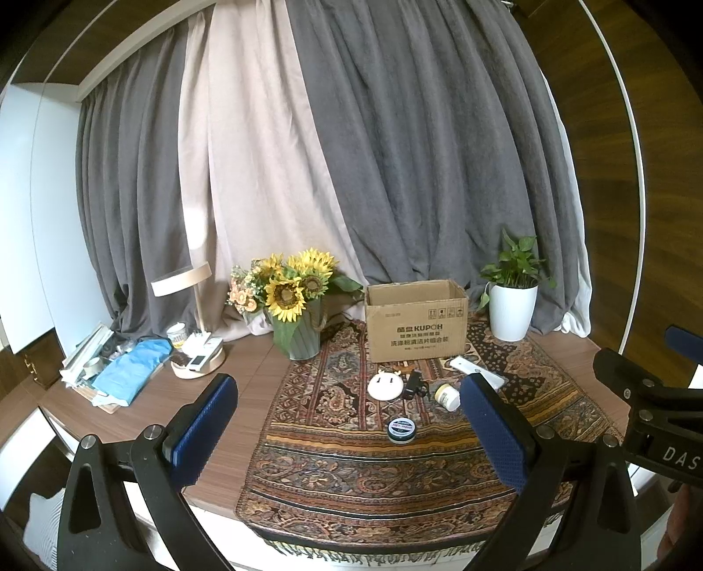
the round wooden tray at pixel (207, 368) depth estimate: 64 cm.
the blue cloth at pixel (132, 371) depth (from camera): 62 cm.
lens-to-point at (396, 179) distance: 64 cm.
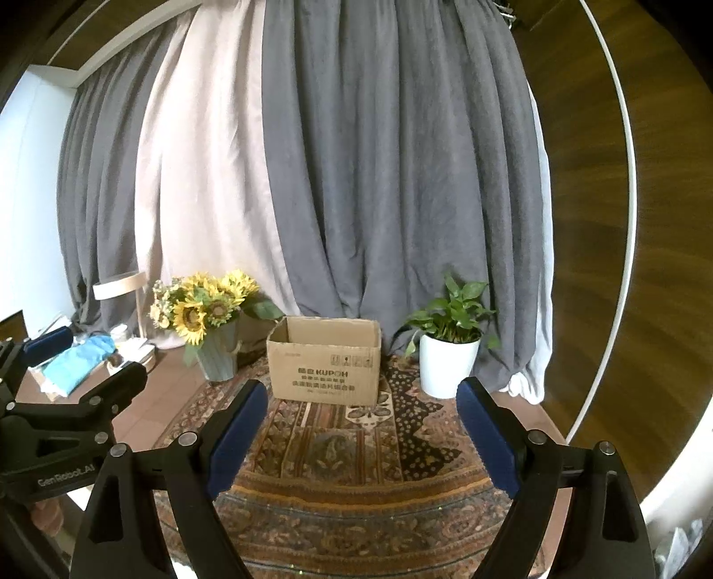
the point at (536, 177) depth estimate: 46 cm.
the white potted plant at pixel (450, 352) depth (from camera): 54 cm.
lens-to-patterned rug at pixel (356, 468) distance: 41 cm.
